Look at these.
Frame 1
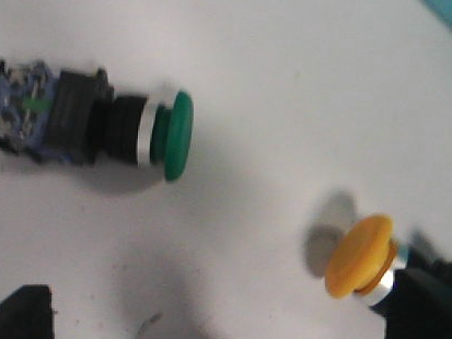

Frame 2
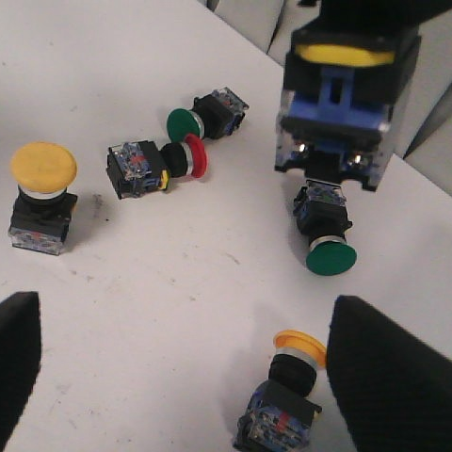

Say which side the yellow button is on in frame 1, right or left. right
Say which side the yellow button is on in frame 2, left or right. left
